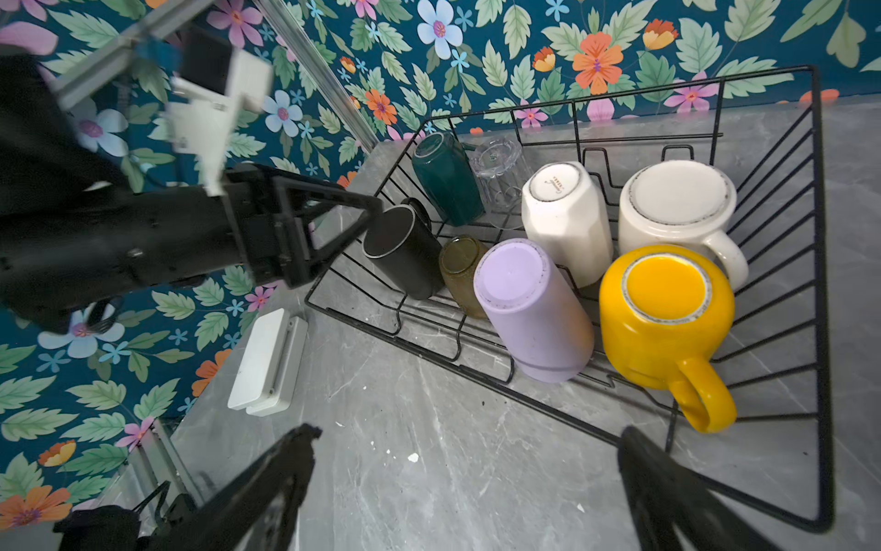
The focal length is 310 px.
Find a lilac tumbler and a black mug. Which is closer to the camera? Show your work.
Lilac tumbler: pixel (527, 299), depth ≈ 21.4 cm
Black mug: pixel (402, 247), depth ≈ 35.7 cm
Depths: 21.4 < 35.7
Answer: lilac tumbler
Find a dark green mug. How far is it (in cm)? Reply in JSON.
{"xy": [442, 167], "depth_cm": 40.6}
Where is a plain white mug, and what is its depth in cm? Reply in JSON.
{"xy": [680, 196], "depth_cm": 25.7}
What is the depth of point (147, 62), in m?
0.521
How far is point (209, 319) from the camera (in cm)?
64.0
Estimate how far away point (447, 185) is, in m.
0.419
